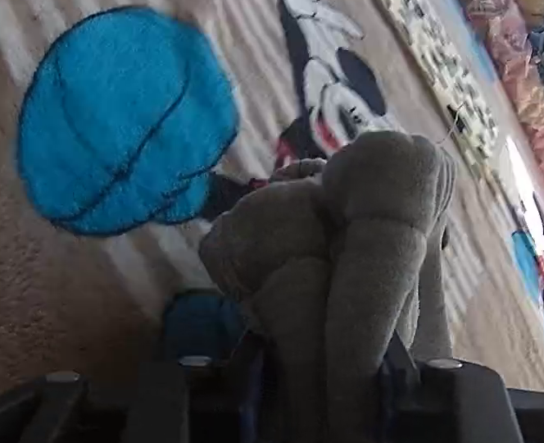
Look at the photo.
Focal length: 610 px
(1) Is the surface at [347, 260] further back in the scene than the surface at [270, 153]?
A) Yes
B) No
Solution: B
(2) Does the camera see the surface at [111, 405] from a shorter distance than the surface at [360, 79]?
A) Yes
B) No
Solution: A
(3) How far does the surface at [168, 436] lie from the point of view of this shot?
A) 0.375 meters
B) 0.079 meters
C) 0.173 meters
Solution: B
